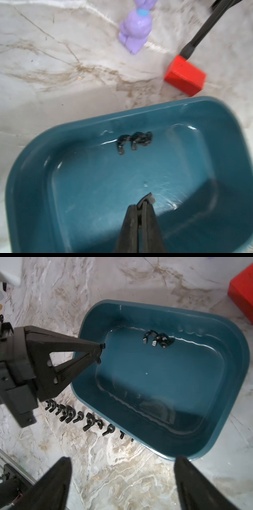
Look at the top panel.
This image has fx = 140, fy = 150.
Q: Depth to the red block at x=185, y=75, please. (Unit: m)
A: roughly 0.202 meters
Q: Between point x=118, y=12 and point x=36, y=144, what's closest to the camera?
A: point x=36, y=144
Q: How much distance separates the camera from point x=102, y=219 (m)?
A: roughly 0.166 meters
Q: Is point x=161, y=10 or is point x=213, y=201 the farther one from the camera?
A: point x=161, y=10
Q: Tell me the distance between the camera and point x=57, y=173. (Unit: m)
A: roughly 0.167 meters
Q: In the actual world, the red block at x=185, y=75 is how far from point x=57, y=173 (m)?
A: roughly 0.204 meters
